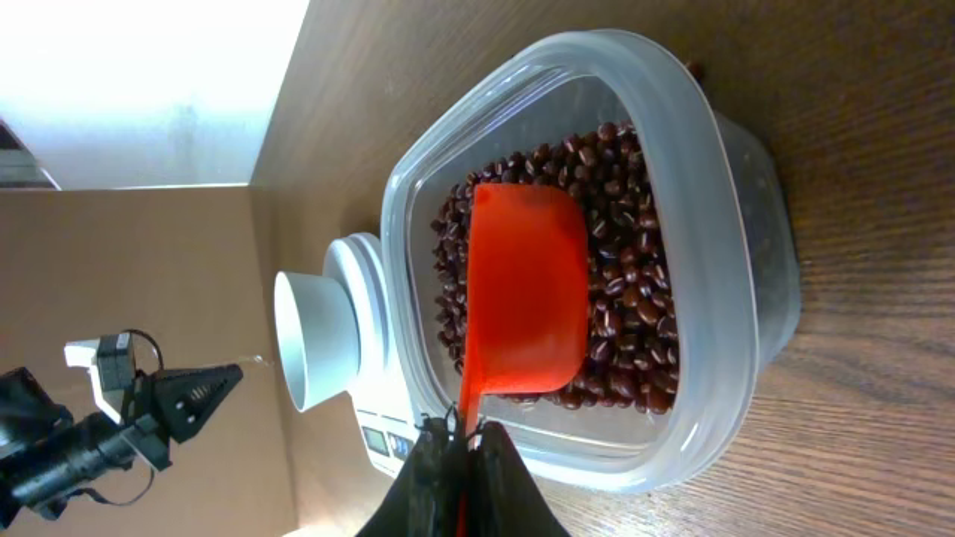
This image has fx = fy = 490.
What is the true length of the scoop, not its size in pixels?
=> Approximately 58 millimeters
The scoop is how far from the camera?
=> Approximately 120 millimeters
